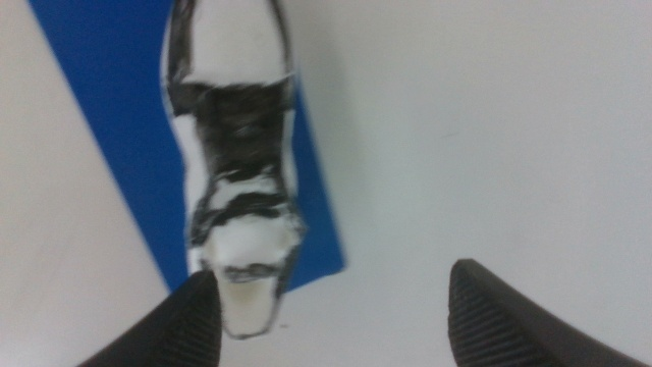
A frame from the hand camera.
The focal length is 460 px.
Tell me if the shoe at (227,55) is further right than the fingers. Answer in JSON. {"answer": false}
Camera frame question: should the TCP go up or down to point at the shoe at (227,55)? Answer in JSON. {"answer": "up"}
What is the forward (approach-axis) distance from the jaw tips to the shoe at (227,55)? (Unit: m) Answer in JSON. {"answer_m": 0.079}
